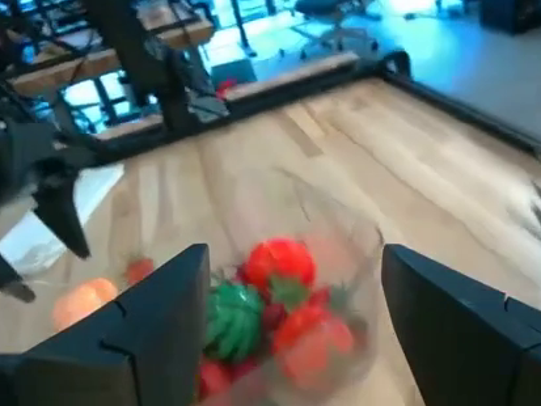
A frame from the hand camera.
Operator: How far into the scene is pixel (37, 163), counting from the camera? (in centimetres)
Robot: Its depth is about 37.1 cm.
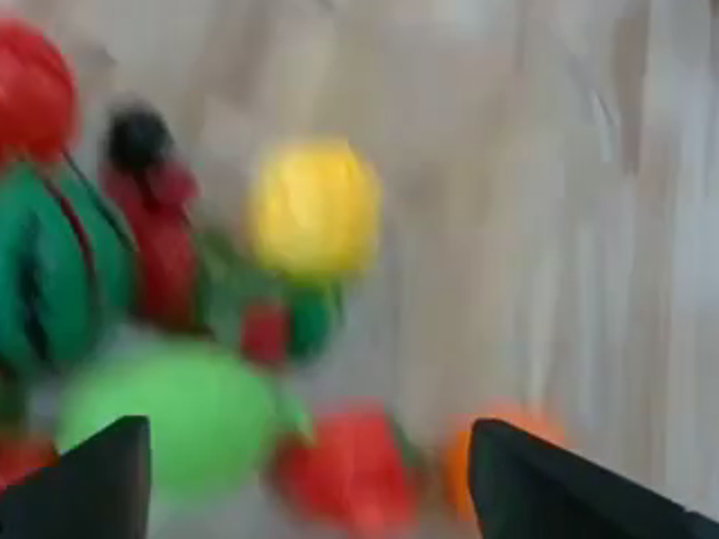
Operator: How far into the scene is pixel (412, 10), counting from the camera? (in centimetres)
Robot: Its depth is about 37.4 cm.
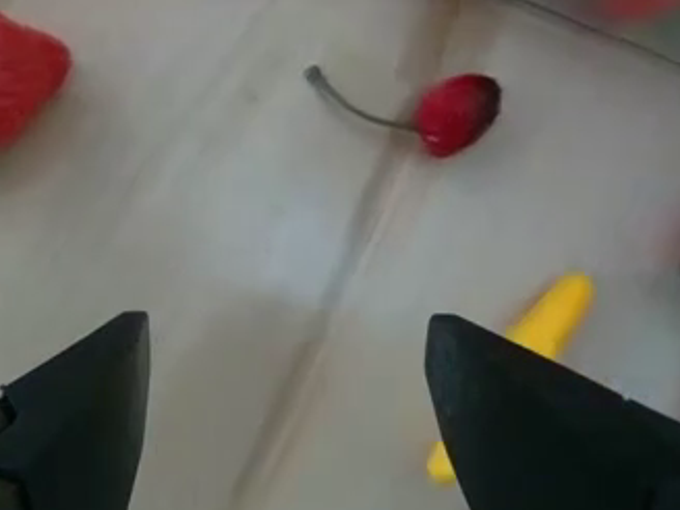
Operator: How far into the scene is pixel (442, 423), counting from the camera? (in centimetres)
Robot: Its depth is about 10.5 cm.
